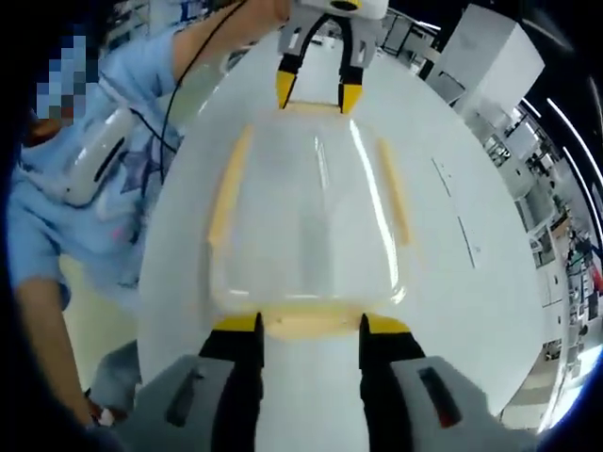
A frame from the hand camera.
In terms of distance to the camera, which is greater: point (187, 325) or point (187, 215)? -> I'd go with point (187, 215).
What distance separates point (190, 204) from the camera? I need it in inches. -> I'd say 9 inches.
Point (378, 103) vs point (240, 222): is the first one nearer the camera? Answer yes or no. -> no
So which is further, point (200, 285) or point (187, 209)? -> Point (187, 209) is further away.
